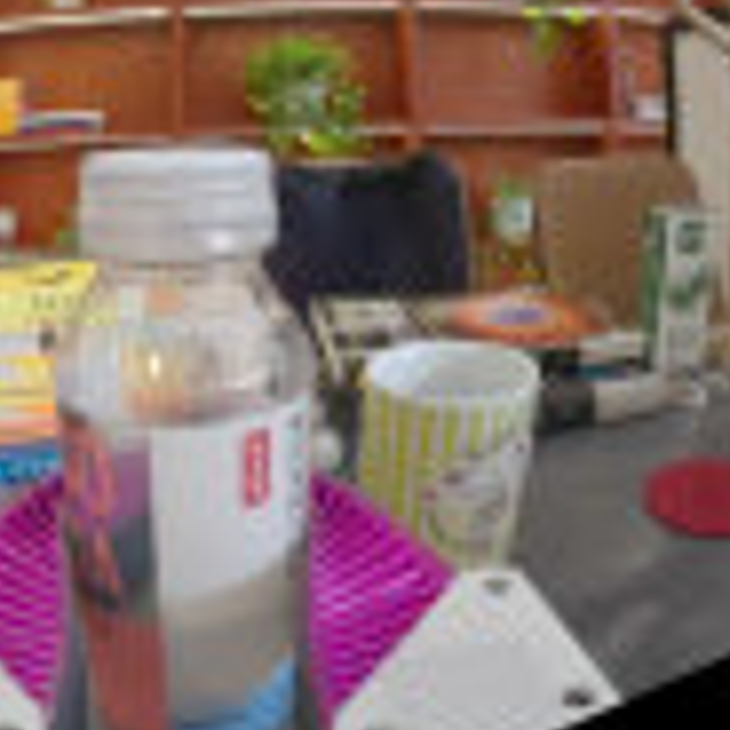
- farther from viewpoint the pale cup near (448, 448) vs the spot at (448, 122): spot at (448, 122)
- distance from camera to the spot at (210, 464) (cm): 11.1
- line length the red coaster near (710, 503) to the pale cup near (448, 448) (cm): 18.5
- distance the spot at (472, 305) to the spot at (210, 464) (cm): 47.6
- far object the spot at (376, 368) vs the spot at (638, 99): spot at (638, 99)
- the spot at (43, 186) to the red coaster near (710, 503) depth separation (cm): 205.0
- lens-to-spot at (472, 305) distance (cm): 56.9
